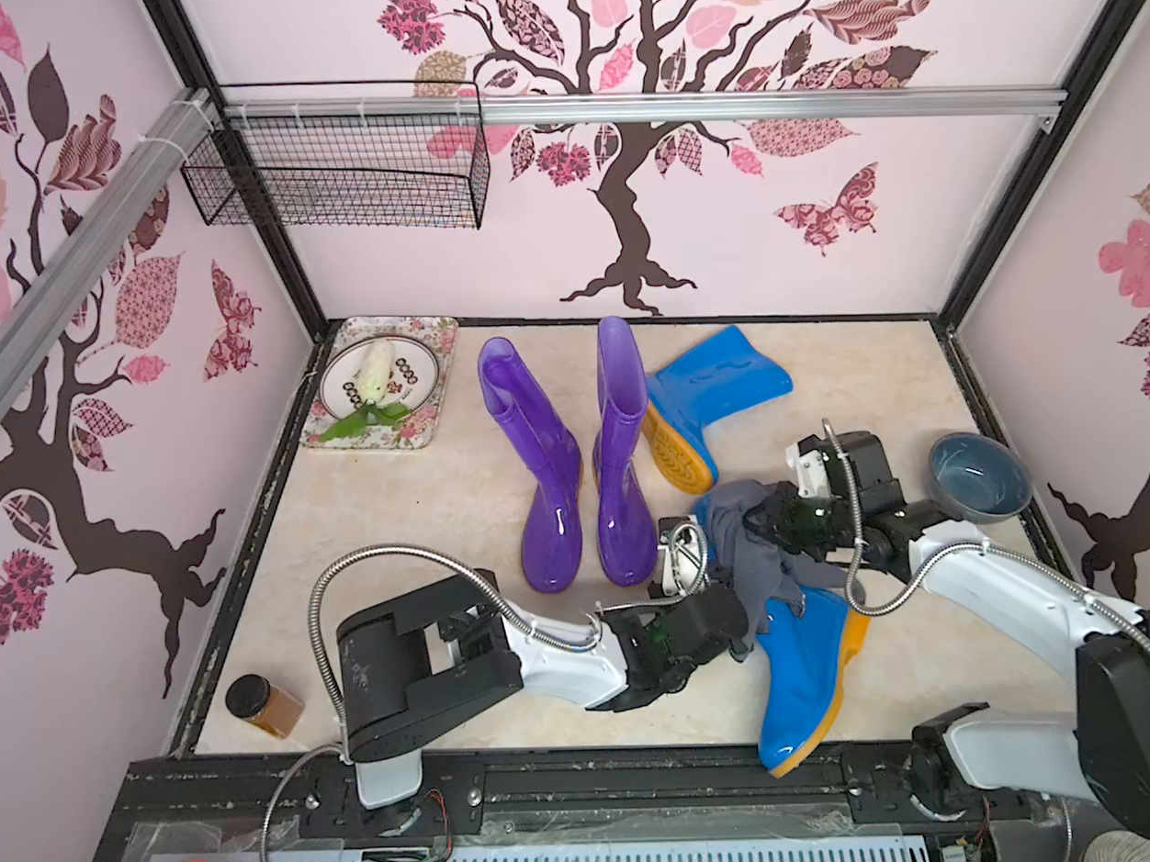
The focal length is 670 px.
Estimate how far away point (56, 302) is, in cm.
64.3
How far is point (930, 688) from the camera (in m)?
0.827
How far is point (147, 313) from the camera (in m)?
0.818
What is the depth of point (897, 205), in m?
1.124
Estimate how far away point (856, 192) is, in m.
1.105
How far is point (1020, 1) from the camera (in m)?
0.884
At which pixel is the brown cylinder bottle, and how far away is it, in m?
(264, 706), 0.731 m
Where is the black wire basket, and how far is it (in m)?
(323, 174), 1.234 m
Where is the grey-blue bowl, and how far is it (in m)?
(976, 481), 1.004 m
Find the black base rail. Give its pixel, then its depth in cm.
(247, 804), 75.5 cm
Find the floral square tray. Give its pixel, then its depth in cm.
(386, 382), 110.0 cm
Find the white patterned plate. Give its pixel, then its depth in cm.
(416, 369), 114.9 cm
